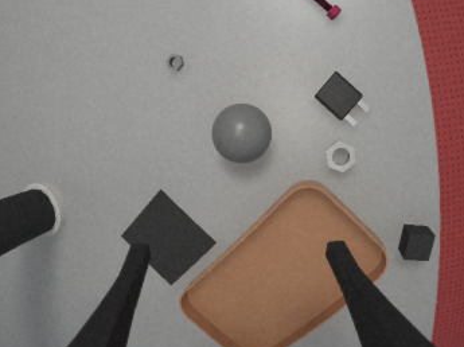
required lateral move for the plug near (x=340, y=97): right
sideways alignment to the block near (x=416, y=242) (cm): 21.8 right
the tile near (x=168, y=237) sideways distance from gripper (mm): 77 left
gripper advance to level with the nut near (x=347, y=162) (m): 0.211
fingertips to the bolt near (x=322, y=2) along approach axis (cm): 25.2
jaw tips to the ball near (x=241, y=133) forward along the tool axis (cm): 19.9
